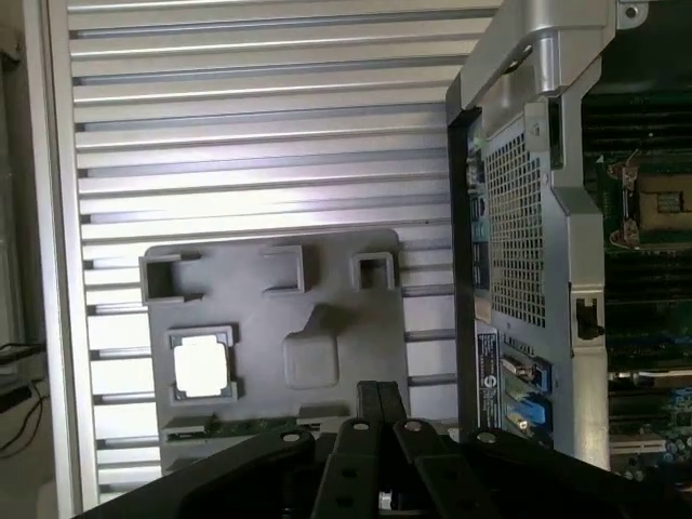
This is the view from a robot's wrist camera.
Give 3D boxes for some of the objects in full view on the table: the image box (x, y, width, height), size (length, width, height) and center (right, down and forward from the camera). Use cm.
gray plastic tray: [141, 230, 268, 238], [21.4, 17.8, 14.6], [-5.7, 7.2, 29.5] cm

